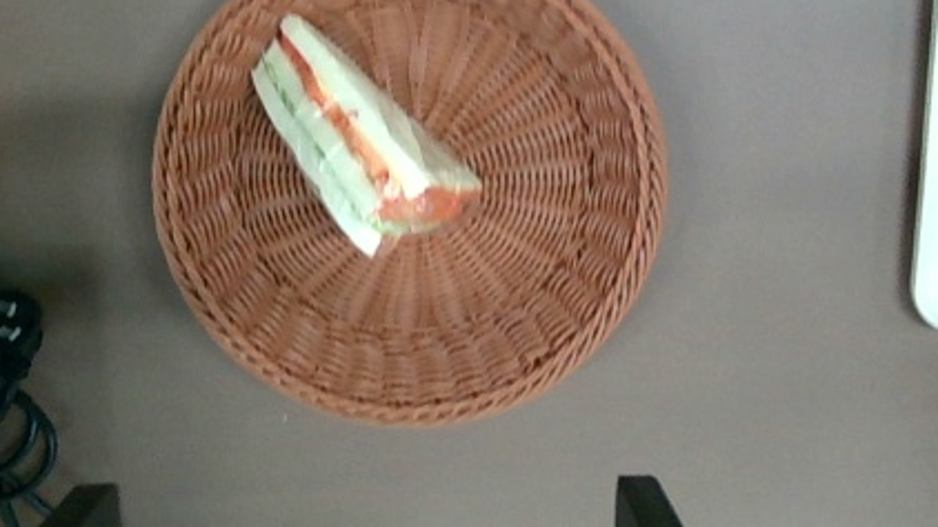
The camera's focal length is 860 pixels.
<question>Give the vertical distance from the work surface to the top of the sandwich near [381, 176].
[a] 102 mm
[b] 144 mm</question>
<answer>[a] 102 mm</answer>
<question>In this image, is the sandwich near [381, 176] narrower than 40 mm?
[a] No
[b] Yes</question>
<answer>[a] No</answer>
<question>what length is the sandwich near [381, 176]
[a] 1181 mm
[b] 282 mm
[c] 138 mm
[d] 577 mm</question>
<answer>[c] 138 mm</answer>
